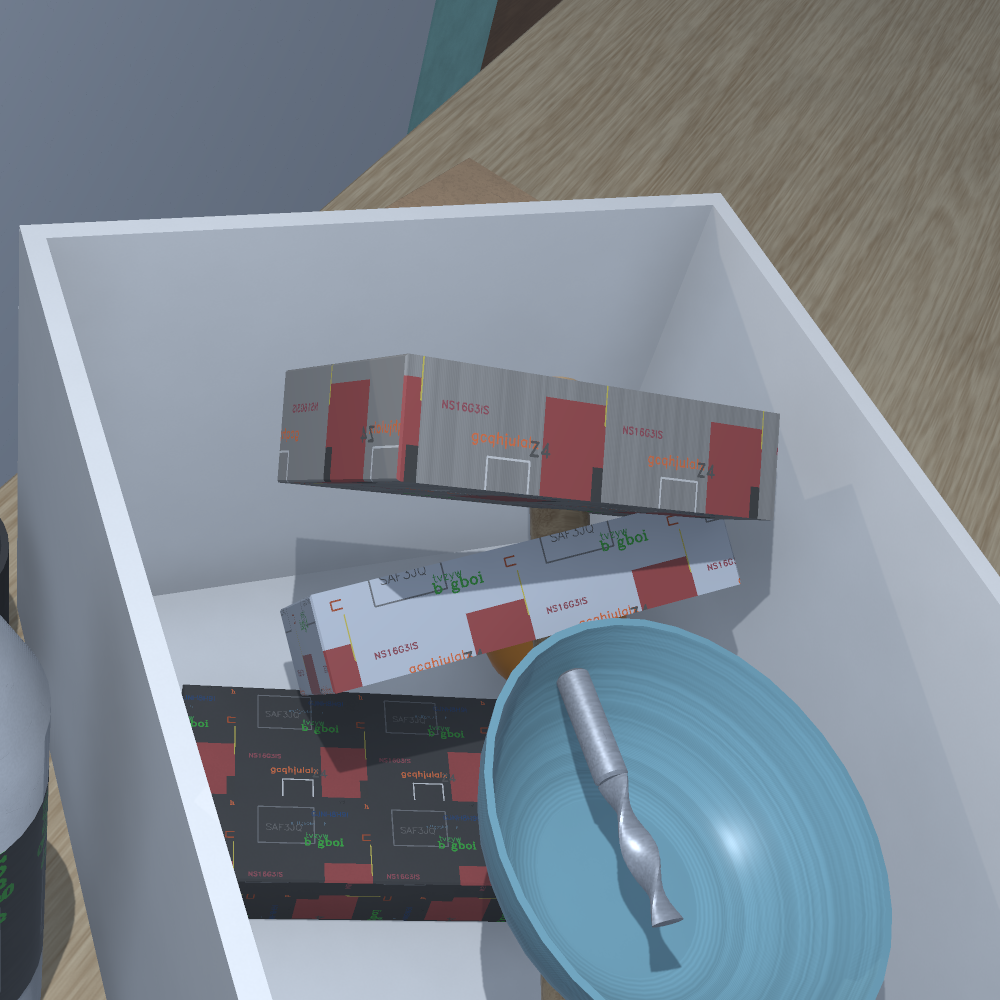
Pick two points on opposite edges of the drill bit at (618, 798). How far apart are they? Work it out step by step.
Actual span ≈ 9.6 cm
Edges: (568, 670), (668, 924)
Span in pixels = √((668 - 568)² + (924 - 670)²) = 273 px
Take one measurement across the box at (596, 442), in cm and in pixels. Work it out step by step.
Actual span ≈ 18.9 cm
Edges: (283, 412), (776, 460)
Span in pixels = √((776 - 283)² + (460 - 412)²) = 495 px
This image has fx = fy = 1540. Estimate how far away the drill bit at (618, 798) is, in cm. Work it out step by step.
Distance from the camera = focal length · actual span / span in pixels = 1540 · 9.6 / 273 = 54.2 cm
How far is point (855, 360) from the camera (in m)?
0.99
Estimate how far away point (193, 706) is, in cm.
65.4
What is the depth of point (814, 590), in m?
0.64
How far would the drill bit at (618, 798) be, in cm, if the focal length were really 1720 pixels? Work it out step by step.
Distance from the camera = focal length · actual span / span in pixels = 1720 · 9.6 / 273 = 60.5 cm
